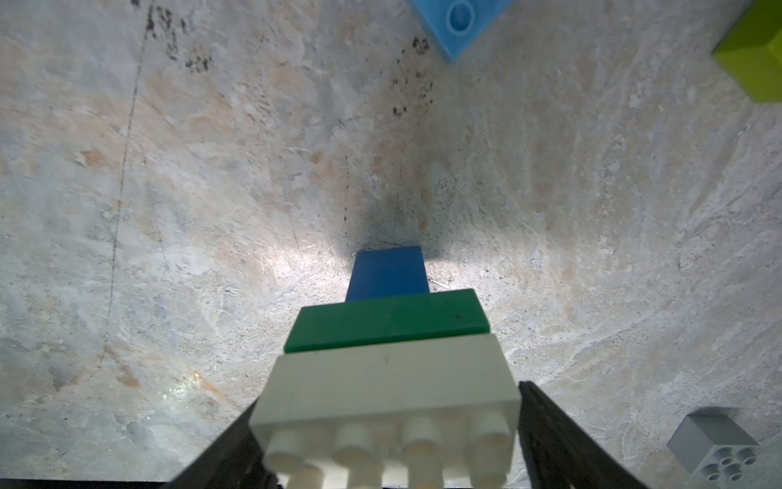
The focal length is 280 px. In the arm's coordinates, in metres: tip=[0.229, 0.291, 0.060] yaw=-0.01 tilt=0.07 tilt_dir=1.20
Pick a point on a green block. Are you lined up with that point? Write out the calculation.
Green block: pixel (425, 316)
Spot straight below the gripper: (397, 299)
Gap right in the picture: about 0.008 m
Gap up in the picture: about 0.030 m (measured parallel to the ground, though from here the point appears below the landing spot)
Picture right, in the arm's axes = (cos(yaw), sin(yaw)) = (cos(-0.01), sin(-0.01)) = (1.000, -0.010)
Picture up, in the arm's axes = (-sin(yaw), cos(yaw)) = (0.010, 1.000)
Move = gap right * picture right + gap up * picture up = 0.008 * (1.000, -0.010) + 0.030 * (0.010, 1.000) = (0.008, 0.030) m
Goal = tip + move = (0.229, 0.291) + (0.008, 0.030) = (0.237, 0.321) m
Length of the move = sqrt(0.008^2 + 0.030^2) = 0.031 m
Lined up (within 0.02 m)? 0.031 >= 0.02, so no
